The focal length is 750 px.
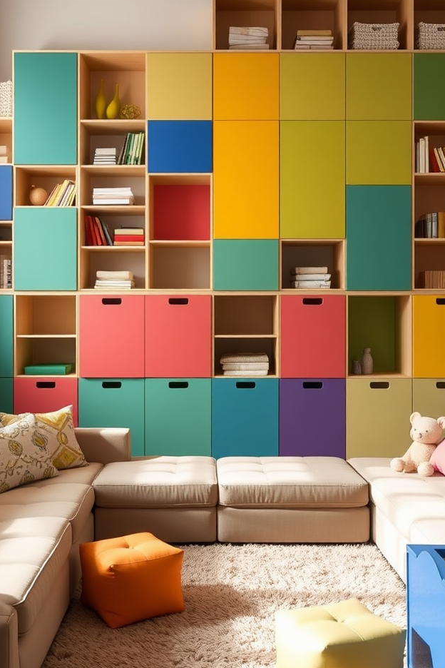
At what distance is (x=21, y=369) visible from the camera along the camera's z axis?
4.58m

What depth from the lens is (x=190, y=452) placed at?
4499 millimetres

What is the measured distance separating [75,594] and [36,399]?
1747mm

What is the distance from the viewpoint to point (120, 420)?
4504mm

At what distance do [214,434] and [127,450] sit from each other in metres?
0.69

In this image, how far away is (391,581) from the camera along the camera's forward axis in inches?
121

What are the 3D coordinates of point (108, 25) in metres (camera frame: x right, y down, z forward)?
(-0.73, -1.96, 4.79)

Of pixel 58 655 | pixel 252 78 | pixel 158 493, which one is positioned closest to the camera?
pixel 58 655

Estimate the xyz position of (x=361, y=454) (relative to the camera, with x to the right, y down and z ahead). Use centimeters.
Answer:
(83, 72, 451)

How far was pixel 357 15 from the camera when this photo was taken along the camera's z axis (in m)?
4.85

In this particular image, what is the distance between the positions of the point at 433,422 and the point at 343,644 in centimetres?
195

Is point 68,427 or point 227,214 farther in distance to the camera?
point 227,214

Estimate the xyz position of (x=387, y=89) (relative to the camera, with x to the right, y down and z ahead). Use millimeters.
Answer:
(983, -1454, 4497)

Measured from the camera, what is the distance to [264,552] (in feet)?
11.3

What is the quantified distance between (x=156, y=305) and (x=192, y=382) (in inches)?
20.0

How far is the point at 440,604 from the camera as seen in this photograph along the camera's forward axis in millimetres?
2028

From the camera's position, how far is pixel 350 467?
12.8 ft

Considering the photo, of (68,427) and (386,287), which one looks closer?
(68,427)

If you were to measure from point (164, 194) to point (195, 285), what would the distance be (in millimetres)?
613

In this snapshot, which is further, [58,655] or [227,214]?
[227,214]

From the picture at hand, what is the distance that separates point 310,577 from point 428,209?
2739 mm

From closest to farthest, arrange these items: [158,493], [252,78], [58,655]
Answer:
[58,655] < [158,493] < [252,78]

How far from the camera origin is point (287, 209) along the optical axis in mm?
4504
